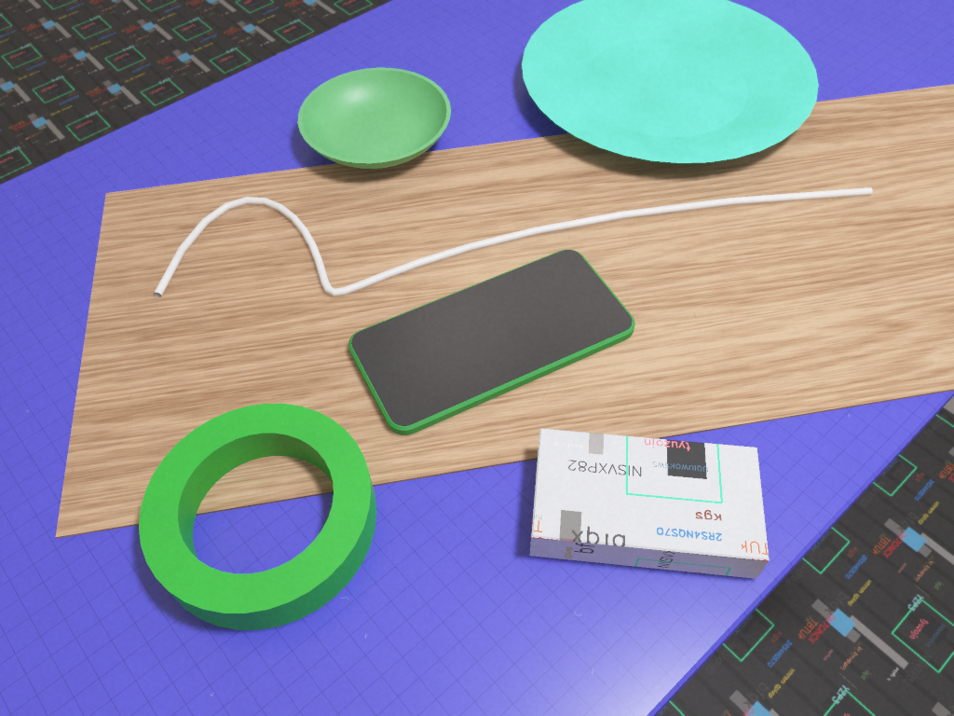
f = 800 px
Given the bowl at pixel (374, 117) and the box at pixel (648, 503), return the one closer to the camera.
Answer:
box
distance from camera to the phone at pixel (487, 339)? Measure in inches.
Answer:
18.5
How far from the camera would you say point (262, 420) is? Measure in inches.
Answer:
16.5
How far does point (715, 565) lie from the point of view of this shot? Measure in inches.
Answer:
15.0
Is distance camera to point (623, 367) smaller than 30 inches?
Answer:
yes
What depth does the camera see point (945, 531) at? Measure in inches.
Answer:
50.1
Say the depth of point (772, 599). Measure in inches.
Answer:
47.7
